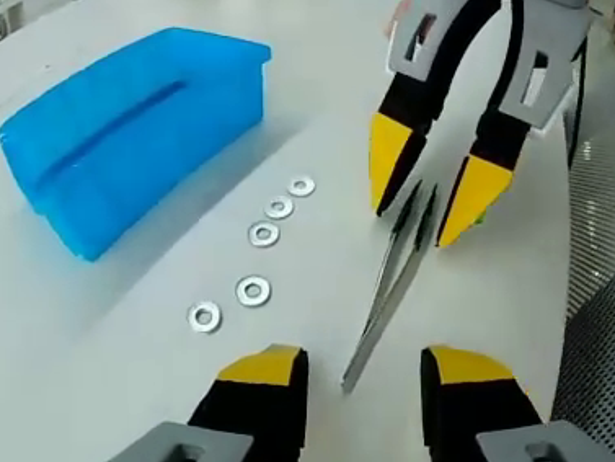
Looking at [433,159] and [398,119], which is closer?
[398,119]

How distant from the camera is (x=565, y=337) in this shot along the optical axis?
139mm

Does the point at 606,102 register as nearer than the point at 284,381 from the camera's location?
No

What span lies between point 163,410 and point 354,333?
0.086 meters

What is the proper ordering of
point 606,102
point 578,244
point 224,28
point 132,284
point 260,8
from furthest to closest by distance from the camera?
point 260,8
point 224,28
point 606,102
point 578,244
point 132,284

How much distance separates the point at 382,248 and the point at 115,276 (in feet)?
0.443

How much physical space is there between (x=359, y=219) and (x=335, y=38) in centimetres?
26.2

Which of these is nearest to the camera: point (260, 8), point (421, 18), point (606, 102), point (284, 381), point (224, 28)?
point (284, 381)

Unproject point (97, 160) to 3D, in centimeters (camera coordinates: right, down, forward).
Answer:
(-9.7, -2.8, 13.4)

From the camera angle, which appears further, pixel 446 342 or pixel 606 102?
pixel 606 102

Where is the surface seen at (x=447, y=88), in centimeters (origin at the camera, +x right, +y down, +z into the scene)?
(6.7, -6.8, 14.7)

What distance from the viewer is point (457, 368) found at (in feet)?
0.302

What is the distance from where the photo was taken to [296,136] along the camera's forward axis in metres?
0.221

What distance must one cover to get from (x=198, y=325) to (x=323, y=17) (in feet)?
1.365

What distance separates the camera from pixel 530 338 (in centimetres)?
12.9

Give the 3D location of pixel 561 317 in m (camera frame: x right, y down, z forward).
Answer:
(0.122, 0.047, 0.133)

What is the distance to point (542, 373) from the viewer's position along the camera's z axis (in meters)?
0.118

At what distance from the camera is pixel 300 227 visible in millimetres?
174

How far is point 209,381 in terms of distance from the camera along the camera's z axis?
12.6cm

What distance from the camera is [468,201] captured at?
0.135 metres

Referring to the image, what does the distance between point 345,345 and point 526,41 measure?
14.8 centimetres

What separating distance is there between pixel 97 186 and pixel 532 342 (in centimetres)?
21.3

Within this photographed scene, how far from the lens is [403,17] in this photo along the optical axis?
0.135 metres
